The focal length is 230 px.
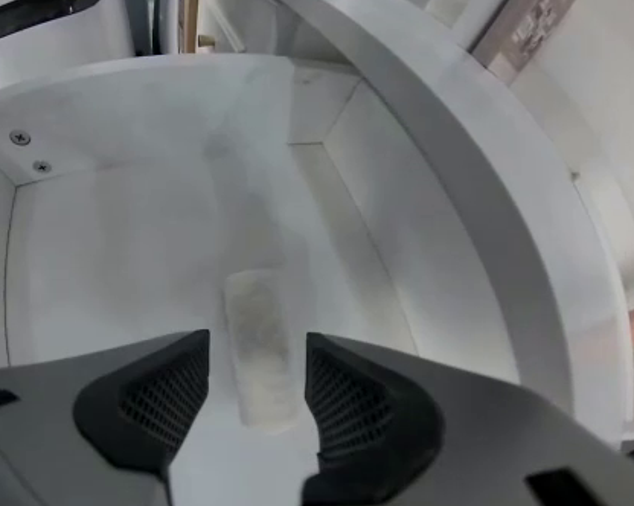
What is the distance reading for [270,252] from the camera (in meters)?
0.167

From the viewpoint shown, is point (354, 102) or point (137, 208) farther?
point (354, 102)

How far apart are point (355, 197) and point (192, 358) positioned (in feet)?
0.585

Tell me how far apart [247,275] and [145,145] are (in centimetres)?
12.4

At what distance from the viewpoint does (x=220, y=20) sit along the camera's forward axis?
0.189 meters

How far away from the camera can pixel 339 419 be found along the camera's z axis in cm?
7.9

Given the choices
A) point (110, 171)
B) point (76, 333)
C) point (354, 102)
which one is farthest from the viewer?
point (354, 102)

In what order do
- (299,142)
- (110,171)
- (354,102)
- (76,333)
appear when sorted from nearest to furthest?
(76,333), (110,171), (354,102), (299,142)

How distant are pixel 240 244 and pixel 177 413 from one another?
11.3cm

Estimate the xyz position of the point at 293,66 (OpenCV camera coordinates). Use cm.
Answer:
(-1.0, -12.4, 12.5)

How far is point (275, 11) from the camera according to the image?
0.115 m

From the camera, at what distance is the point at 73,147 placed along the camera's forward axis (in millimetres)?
94

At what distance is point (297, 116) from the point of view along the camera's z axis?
6.68 inches

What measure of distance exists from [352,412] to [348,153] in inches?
7.43

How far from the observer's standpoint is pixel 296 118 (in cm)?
17.1

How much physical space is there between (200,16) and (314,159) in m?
0.404

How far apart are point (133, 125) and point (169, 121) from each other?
26 millimetres

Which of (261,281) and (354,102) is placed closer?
(261,281)

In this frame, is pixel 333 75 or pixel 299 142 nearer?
pixel 333 75

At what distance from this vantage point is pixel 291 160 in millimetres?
196

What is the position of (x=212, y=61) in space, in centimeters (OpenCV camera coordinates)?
(-5.8, -11.5, 10.1)

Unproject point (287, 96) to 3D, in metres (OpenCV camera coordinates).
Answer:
(-0.018, -0.115, 0.147)

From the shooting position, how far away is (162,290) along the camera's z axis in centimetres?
12.9
